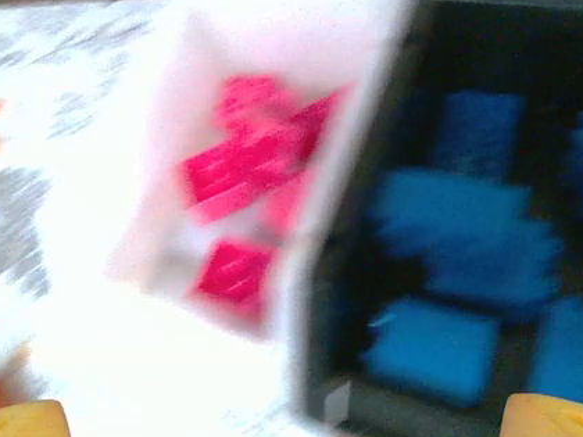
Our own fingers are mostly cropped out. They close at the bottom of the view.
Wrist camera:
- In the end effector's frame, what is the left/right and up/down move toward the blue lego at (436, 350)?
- 5.8 centimeters to the right; 5.7 centimeters down
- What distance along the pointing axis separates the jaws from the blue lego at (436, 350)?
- 9.1 centimeters
